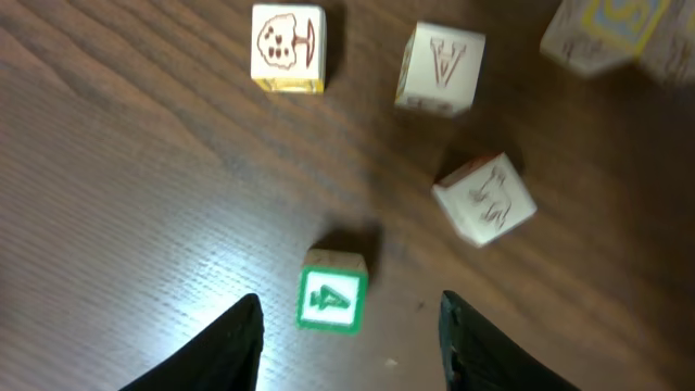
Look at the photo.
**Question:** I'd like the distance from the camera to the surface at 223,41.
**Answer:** 176 mm.

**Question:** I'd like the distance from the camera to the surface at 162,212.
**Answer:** 183 mm.

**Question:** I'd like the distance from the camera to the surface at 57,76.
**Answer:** 177 mm.

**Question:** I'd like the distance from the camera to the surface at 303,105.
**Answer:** 179 mm.

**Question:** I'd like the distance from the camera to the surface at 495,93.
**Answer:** 180 mm.

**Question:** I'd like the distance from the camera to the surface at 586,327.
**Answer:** 190 mm.

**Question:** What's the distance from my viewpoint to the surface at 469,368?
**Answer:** 74 mm.

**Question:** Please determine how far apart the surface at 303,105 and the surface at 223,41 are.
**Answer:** 51 mm.

